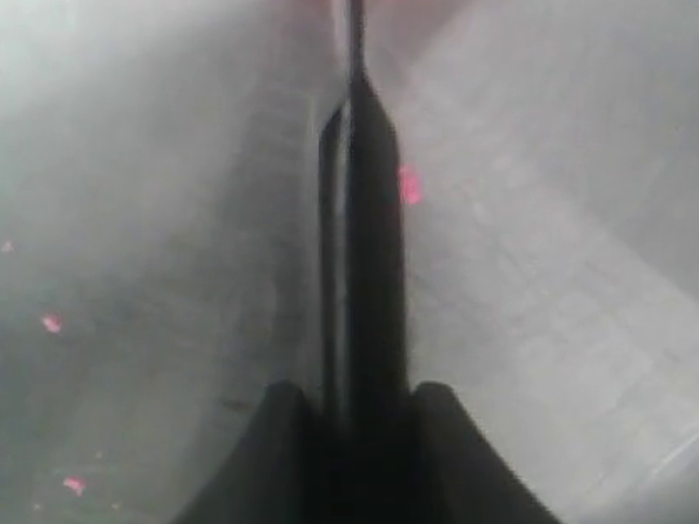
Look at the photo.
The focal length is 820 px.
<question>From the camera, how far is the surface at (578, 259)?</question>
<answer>12.7 centimetres</answer>
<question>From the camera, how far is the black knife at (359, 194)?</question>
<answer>11.8 centimetres</answer>
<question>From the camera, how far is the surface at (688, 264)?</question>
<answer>12.8 centimetres</answer>
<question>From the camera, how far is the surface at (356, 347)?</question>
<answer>11.7 centimetres</answer>
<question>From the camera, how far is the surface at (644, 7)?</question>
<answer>12.0 centimetres</answer>
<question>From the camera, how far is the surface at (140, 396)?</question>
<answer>12.7 centimetres</answer>
